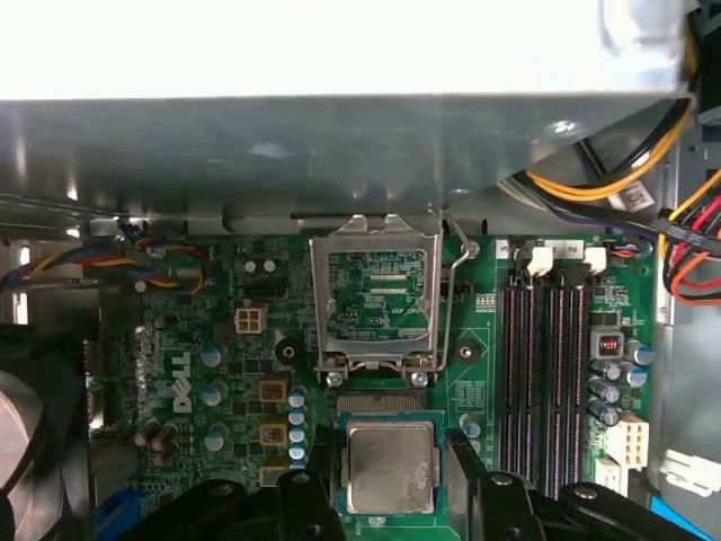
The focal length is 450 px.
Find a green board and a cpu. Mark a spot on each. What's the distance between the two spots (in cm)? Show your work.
Green board: pixel (215, 339), depth: about 18.4 cm
Cpu: pixel (391, 467), depth: about 15.6 cm
Gap in the image plane: about 8.2 cm
Depth gap = 18.4 - 15.6 = 2.8 cm
Straight-line distance = sqrt(gap in the image plane^2 + depth gap^2) = sqrt(8.2^2 + 2.8^2) = 8.7 cm
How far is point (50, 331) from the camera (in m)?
0.12
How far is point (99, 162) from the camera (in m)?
0.08
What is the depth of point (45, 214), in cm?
15.7
